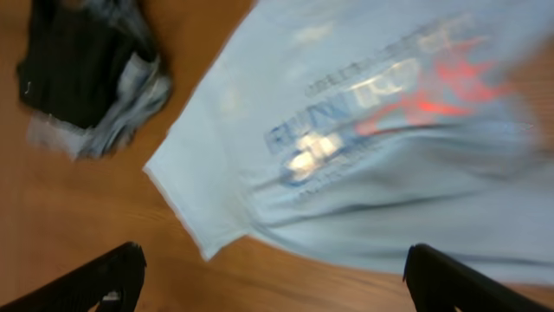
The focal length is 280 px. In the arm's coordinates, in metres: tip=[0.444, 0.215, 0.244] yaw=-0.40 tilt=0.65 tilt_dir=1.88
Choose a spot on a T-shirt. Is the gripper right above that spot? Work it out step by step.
T-shirt: pixel (347, 151)
Going straight down, the gripper lands at: (372, 195)
Offset right in the image ≈ -0.028 m
Offset up in the image ≈ 0.051 m
Image right, in the arm's axes = (cos(yaw), sin(yaw)) = (cos(-0.40), sin(-0.40)) = (0.921, -0.389)
Image up, in the arm's axes = (-sin(yaw), cos(yaw)) = (0.389, 0.921)
Move = offset right × image right + offset up × image up = -0.028 × (0.921, -0.389) + 0.051 × (0.389, 0.921) = (-0.006, 0.058) m
Target = tip + move = (0.444, 0.215) + (-0.006, 0.058) = (0.438, 0.273) m
Length of the move = √((-0.006)² + 0.058²) = 0.058 m
Lined up (within 0.02 m)? 0.058 ≥ 0.02, so no
